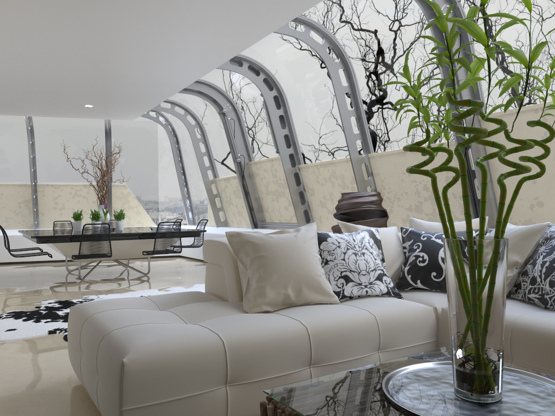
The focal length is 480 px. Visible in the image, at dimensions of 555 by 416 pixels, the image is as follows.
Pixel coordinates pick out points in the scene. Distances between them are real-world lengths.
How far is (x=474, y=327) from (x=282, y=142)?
5.85m

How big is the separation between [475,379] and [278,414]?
637 mm

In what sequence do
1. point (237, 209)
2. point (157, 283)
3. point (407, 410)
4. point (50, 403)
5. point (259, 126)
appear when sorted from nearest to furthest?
point (407, 410)
point (50, 403)
point (157, 283)
point (259, 126)
point (237, 209)

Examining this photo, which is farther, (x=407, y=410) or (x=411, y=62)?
(x=411, y=62)

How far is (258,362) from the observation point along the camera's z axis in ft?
7.27

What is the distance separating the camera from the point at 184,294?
322 centimetres

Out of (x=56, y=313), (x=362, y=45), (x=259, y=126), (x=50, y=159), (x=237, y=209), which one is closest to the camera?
(x=56, y=313)

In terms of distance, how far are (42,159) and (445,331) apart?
390 inches

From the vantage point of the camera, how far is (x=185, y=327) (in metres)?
2.32

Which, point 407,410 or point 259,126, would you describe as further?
point 259,126

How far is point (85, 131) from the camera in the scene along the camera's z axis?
10.5 meters

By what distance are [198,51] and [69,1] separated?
163 centimetres

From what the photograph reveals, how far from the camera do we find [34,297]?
19.8 feet

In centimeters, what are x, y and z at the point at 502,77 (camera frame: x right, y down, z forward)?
(203, -118, 434)

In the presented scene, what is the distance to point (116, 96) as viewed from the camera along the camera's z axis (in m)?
7.64

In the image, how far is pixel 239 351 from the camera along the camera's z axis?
218cm

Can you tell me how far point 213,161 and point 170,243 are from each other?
8.71 ft

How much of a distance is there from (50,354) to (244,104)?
5.49m

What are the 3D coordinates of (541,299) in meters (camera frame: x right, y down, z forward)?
(1.47, 0.51, 2.67)

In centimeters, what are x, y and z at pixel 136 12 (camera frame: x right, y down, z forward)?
(-130, -181, 444)

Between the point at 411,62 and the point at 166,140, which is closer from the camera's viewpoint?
the point at 411,62

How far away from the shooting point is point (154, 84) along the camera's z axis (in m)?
6.93

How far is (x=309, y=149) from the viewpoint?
706cm
